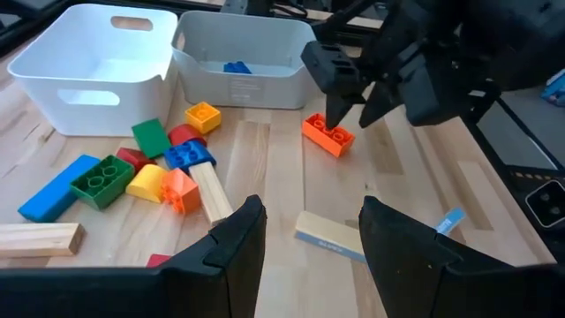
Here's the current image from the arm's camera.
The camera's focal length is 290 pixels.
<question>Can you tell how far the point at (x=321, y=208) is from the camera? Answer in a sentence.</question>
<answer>The distance from the camera to the point at (x=321, y=208) is 31.2 cm.</answer>
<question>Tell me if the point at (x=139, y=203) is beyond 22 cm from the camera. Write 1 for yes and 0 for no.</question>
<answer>1</answer>
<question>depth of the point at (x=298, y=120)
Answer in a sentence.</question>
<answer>The point at (x=298, y=120) appears at a camera distance of 41.3 cm.</answer>
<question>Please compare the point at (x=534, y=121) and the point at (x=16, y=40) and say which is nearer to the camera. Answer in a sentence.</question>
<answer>From the camera's viewpoint, the closer of the point at (x=534, y=121) and the point at (x=16, y=40) is the point at (x=16, y=40).</answer>
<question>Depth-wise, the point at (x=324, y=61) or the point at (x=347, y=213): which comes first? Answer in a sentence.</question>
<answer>Of the point at (x=324, y=61) and the point at (x=347, y=213), the camera is closer to the point at (x=324, y=61).</answer>
